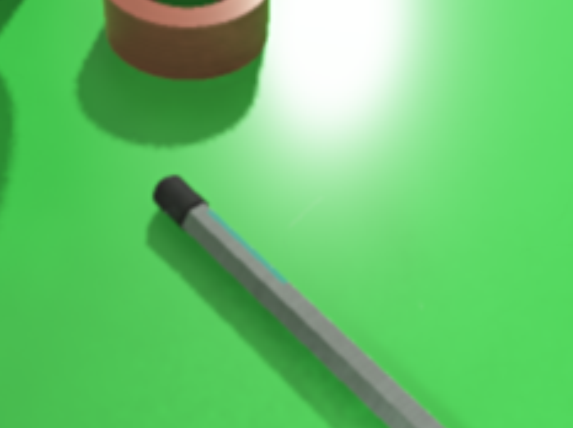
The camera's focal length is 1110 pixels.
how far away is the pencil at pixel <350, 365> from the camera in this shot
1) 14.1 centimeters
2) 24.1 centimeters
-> 2)
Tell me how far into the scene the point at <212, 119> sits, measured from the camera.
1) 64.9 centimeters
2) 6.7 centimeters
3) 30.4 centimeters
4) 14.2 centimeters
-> 3)
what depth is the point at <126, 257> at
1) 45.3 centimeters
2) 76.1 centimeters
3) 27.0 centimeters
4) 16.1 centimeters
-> 3)
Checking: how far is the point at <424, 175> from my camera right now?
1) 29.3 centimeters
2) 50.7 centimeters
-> 1)
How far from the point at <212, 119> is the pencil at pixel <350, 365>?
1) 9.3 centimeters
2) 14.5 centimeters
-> 1)
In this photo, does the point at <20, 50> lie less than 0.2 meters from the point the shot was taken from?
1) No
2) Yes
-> 1)
